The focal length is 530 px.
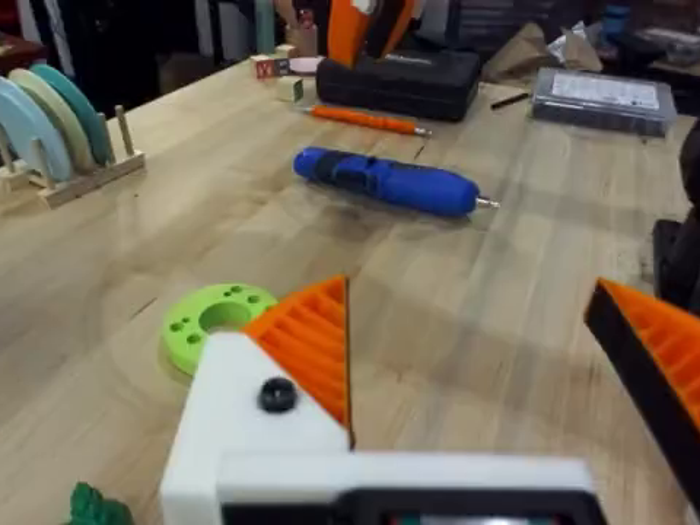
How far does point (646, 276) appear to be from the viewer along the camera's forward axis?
485 mm

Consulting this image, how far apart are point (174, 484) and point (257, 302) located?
30.3 cm

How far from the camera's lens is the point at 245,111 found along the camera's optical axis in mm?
799

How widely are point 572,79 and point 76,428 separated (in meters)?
0.858

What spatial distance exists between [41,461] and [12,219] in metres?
0.311

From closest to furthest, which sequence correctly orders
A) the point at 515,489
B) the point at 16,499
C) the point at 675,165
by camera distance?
the point at 515,489
the point at 16,499
the point at 675,165

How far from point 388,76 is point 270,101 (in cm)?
19.3

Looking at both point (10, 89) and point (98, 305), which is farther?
point (10, 89)

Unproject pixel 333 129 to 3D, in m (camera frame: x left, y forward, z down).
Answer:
(0.024, 0.749, -0.188)

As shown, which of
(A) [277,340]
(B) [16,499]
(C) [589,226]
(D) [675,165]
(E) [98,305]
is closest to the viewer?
(A) [277,340]

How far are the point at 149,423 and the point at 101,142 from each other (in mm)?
359

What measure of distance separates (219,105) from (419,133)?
31.1 centimetres

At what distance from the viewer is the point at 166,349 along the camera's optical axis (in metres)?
0.372

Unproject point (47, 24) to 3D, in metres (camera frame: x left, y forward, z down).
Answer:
(1.454, 2.552, -1.146)

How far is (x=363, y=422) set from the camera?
0.344 meters

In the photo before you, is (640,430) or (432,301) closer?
(640,430)

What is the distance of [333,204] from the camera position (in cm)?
57.3

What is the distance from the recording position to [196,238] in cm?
51.2

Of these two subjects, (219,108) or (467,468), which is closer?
(467,468)

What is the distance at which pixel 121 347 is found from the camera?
391 millimetres

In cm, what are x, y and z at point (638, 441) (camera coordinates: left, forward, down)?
(-18.4, 34.0, 11.4)

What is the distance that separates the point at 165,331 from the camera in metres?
0.378

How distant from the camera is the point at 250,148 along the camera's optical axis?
27.14 inches
